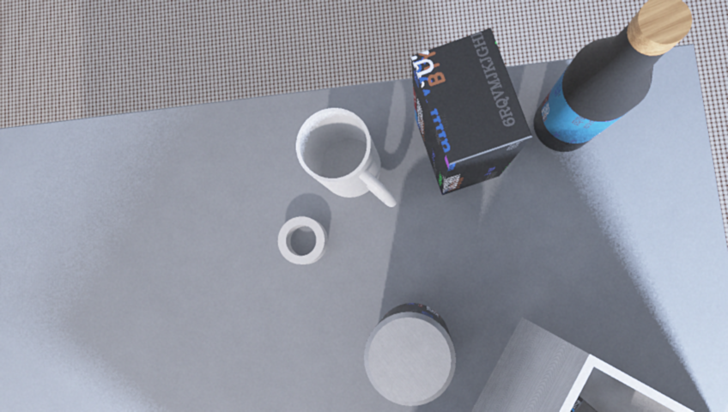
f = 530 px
Q1. What is the distance between the camera and the point at (571,196) (inches)? Digits only.
A1. 20.9

Q2. The can at (410,355) and the mug at (341,154): which of them is farther from the lens?
A2. mug

Q3. From this vantage point, how far off is the box at (467,111) (inches)? Digits only.
A3. 14.9

Q4. How far does the point at (332,111) lie from the point of view of this shot (inches)? Digits only.
A4. 18.1

Q5. The point at (662,65) vs the point at (667,41): how much deeper into the scene is the first (inches)? Digits only.
A5. 8.8

Q6. Compute the depth of the point at (543,128) in camera coordinates. I need it in inches. Digits only.
A6. 20.0

Q7. What's the distance to the point at (615,396) from the camera position (inches)? Digits only.
A7. 19.8

